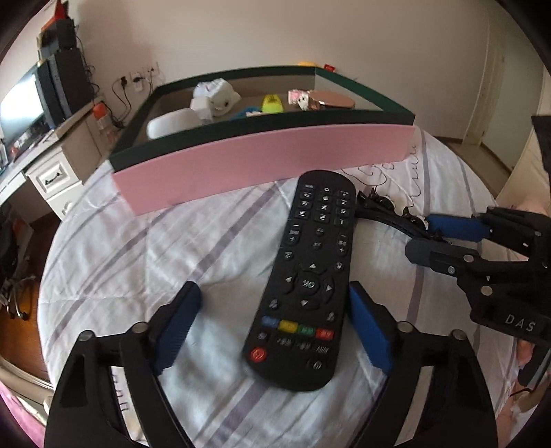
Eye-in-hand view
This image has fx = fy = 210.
(1) how far away is the surface at (418, 251) from the surface at (443, 301)
Solution: 4.0 centimeters
(2) Is the camera closer to the surface at (239, 85) than to the surface at (443, 301)?
Solution: no
(3) Q: distance between the surface at (239, 85) and the surface at (231, 285)?
Solution: 31.6 centimeters
(4) Tell me how far into the scene the surface at (231, 285) sits, measured from the camera.
Solution: 11.5 centimeters
(5) Can you tell how far the surface at (215, 375) is from the camera?
Solution: 8.3 centimeters
(6) What's the straight distance from the surface at (276, 88) over to the surface at (215, 375)?
Solution: 38.4 centimeters
(7) For this photo, is the surface at (144, 170) or the surface at (276, 88) closer to the camera?
Solution: the surface at (144, 170)
(8) Tell me if the surface at (418, 251) is beyond 20 centimeters from the camera.
Solution: no
